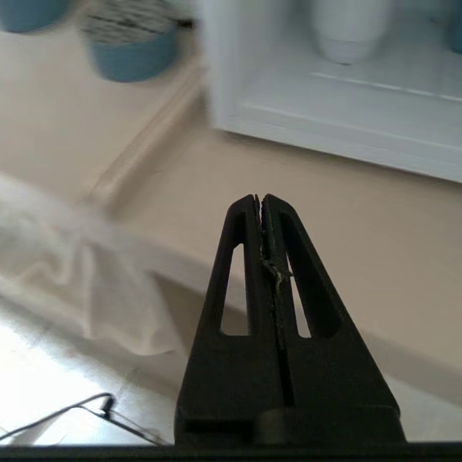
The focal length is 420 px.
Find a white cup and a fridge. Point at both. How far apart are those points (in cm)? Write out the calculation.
White cup: at (350, 21), depth ~ 38.4 cm
Fridge: at (402, 111), depth ~ 37.8 cm
Offset in the image plane ~ 9.6 cm
Depth offset = 38.4 - 37.8 = 0.6 cm
Straight-line distance = sqrt(offset in the image plane**2 + depth offset**2) = sqrt(9.6**2 + 0.6**2) = 9.6 cm
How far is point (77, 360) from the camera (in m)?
1.222
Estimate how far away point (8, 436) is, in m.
1.124
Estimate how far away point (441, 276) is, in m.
0.338
